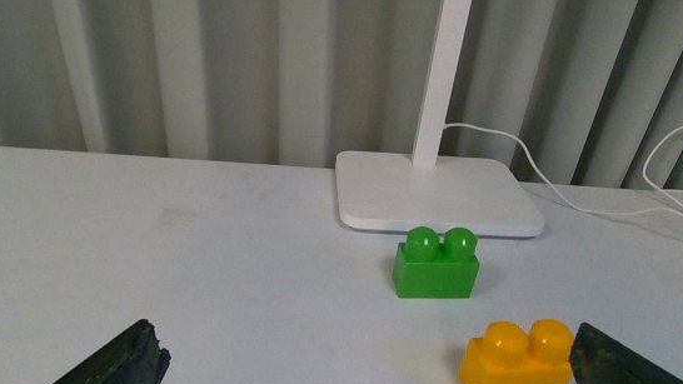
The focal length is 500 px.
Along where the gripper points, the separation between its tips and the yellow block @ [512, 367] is 0.159 meters.
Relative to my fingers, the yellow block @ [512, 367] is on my right.
